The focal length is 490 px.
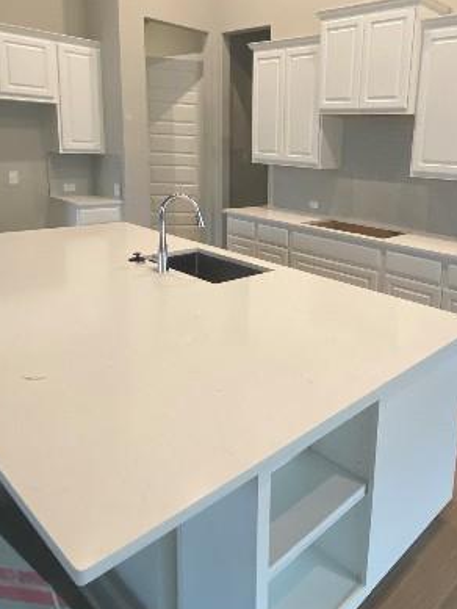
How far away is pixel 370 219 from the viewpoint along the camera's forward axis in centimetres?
369

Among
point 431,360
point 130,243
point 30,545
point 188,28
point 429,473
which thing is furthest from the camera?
point 188,28

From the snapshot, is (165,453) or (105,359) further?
(105,359)

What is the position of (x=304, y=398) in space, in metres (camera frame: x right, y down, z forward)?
(0.18, 0.20, 1.11)

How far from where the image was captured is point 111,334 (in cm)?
150

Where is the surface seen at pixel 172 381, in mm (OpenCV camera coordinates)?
(-116, 168, 1218)

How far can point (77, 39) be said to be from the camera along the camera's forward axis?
421 cm

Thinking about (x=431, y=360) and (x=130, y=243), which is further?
(x=130, y=243)

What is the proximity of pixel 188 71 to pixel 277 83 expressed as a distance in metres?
1.48

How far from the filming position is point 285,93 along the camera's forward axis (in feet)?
12.3

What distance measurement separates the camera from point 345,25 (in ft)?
10.2

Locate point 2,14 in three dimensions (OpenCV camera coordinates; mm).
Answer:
(-1837, -2428, 4207)

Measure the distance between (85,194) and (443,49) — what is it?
3487mm

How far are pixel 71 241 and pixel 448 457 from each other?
205cm

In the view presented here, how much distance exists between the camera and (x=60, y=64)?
4194mm

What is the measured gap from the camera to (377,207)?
3607 millimetres

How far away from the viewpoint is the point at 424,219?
3322 mm

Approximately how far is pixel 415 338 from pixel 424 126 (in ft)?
6.74

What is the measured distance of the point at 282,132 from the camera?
387 cm

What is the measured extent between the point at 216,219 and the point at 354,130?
1923mm

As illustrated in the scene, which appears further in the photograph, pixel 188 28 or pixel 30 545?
pixel 188 28

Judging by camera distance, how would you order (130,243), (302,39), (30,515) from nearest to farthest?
(30,515) → (130,243) → (302,39)

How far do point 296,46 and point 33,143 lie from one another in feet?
8.14
